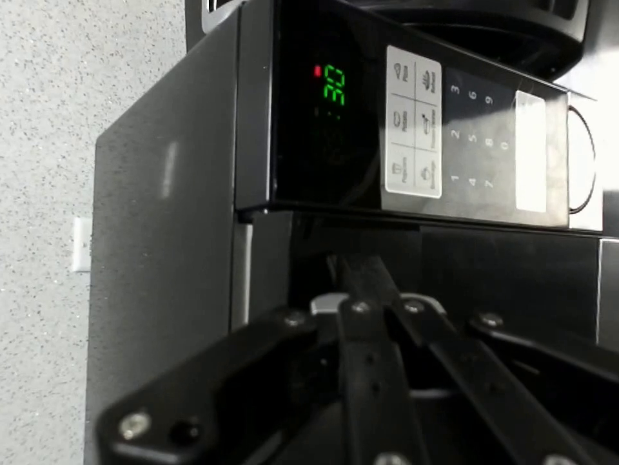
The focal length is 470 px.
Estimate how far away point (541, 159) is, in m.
0.271
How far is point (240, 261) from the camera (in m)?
0.206
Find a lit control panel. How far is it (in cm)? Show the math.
Pixel: (436, 130)
Edges: (415, 215), (432, 37)
Size in the image = sqrt((432 - 415)^2 + (215 - 37)^2) = 179 px
Physical size ≈ 8.7 cm
Distance = focal length * physical size / size in the image = 470 * 8.7 / 179 = 22.8 cm
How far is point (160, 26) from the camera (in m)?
0.684
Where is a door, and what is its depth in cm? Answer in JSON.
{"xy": [505, 277], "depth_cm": 24.7}
